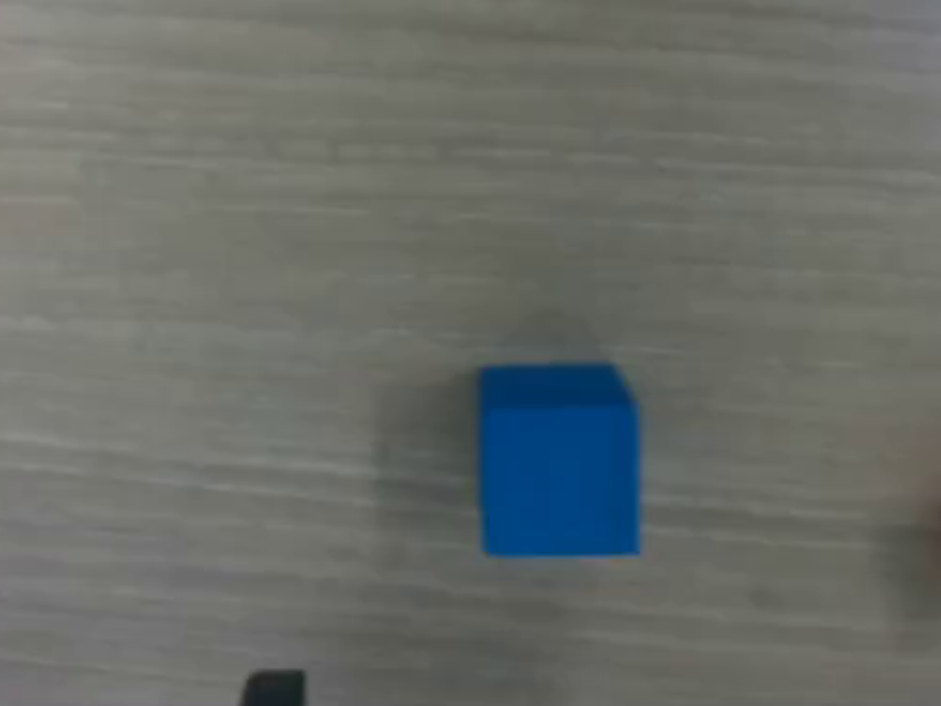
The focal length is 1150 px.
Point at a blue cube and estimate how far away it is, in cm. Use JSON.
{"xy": [559, 469], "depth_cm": 18.3}
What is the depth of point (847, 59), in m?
0.195
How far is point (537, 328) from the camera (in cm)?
20.5
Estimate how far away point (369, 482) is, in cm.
21.2
